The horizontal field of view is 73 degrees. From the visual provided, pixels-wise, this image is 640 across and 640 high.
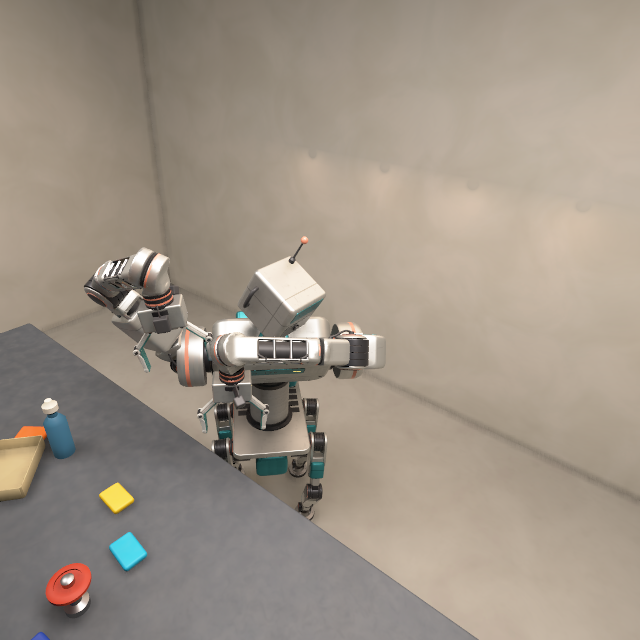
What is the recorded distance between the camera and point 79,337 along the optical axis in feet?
10.559

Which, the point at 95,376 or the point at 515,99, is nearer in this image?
the point at 95,376

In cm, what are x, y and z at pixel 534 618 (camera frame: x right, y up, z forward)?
(86.2, -120.0, 173.1)

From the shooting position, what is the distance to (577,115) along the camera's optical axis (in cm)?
180.2

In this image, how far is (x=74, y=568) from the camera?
952 mm

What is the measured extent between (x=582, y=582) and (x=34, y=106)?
3946 mm

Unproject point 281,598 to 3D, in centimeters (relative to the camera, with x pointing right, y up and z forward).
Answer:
(-9.1, -65.8, 101.7)

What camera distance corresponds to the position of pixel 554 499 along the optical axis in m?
2.234

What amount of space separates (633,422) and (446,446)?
0.926 m

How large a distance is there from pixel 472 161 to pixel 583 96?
0.499 m

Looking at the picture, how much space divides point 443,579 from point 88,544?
1.446 meters

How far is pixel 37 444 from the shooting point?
1352 millimetres

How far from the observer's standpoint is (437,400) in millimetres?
2783

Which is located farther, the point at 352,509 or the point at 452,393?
the point at 452,393

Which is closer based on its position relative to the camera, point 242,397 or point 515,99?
point 242,397

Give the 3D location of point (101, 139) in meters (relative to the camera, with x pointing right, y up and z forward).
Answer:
(-1.584, 1.308, 3.122)

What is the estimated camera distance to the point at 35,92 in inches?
106.29

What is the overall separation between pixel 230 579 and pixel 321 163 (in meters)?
2.242

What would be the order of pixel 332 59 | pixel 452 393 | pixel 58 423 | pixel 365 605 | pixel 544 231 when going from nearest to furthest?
pixel 365 605 < pixel 58 423 < pixel 544 231 < pixel 332 59 < pixel 452 393

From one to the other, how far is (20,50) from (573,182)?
3143mm

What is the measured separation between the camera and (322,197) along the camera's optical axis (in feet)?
8.887

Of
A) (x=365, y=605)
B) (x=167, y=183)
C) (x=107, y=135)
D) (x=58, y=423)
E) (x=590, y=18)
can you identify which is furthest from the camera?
(x=167, y=183)

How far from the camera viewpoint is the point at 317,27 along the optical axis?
2312 millimetres
